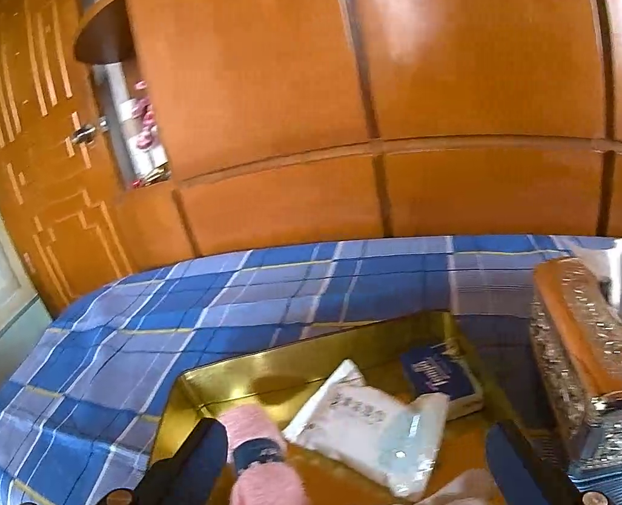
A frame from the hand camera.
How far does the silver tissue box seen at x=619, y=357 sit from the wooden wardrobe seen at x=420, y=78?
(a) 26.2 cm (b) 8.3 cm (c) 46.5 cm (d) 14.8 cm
(c) 46.5 cm
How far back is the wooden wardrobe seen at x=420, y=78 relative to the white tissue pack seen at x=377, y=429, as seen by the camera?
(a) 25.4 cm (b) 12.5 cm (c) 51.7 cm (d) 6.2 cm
(a) 25.4 cm
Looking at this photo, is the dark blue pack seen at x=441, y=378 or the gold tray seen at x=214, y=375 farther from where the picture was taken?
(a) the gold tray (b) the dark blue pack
(a) the gold tray
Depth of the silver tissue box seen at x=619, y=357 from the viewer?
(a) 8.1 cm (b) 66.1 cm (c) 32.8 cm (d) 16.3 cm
(d) 16.3 cm
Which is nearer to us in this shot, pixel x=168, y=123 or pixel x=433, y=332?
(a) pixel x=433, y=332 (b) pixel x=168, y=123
(a) pixel x=433, y=332
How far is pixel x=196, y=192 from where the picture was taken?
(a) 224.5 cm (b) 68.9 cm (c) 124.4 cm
(b) 68.9 cm
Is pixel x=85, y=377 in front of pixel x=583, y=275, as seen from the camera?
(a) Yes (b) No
(b) No
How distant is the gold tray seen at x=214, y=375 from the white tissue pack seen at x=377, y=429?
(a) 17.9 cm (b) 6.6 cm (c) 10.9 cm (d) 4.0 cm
(a) 17.9 cm
